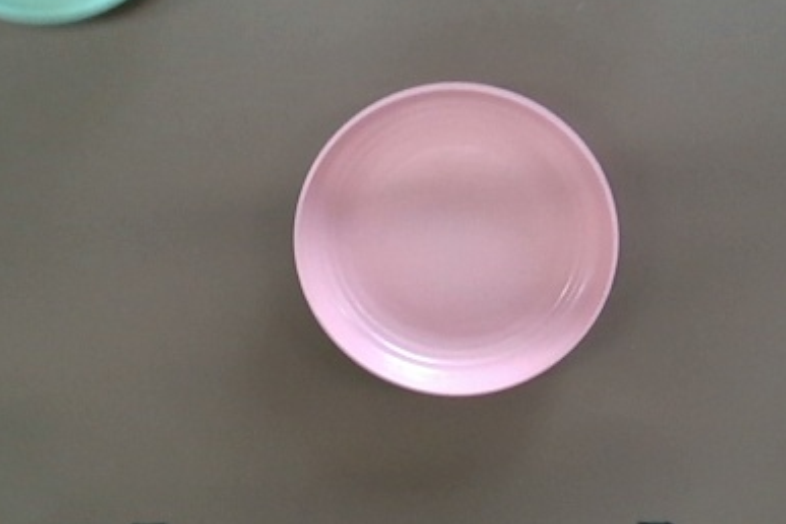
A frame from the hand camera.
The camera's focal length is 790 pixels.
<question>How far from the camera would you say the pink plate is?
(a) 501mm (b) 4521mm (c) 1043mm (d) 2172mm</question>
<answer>(a) 501mm</answer>
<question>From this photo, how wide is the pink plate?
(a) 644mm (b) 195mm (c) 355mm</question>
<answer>(b) 195mm</answer>
